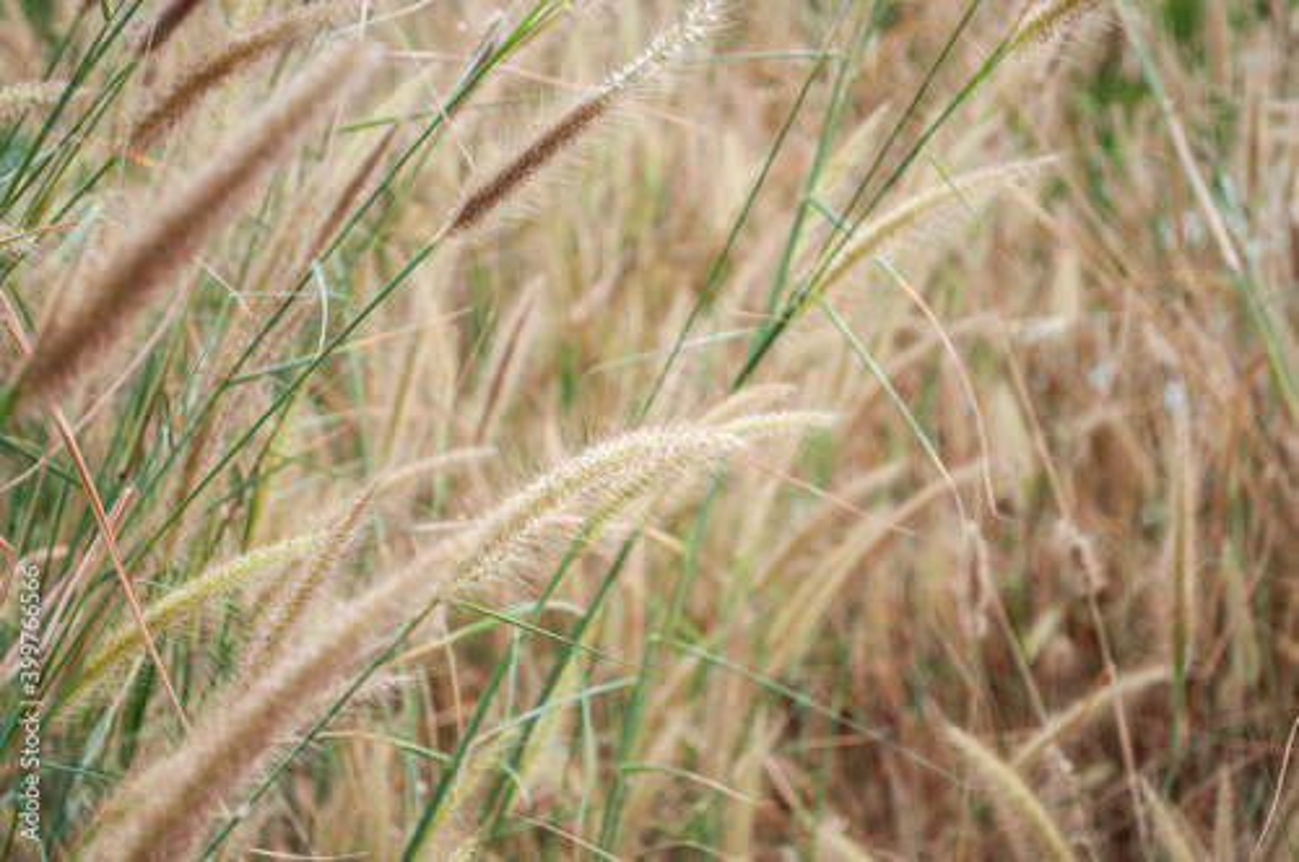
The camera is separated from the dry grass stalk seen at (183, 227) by 33.2 centimetres.
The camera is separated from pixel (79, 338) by 33.8 centimetres.
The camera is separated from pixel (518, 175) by 49.4 centimetres.
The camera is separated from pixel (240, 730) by 34.1 centimetres.
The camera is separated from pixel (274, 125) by 33.7 centimetres.
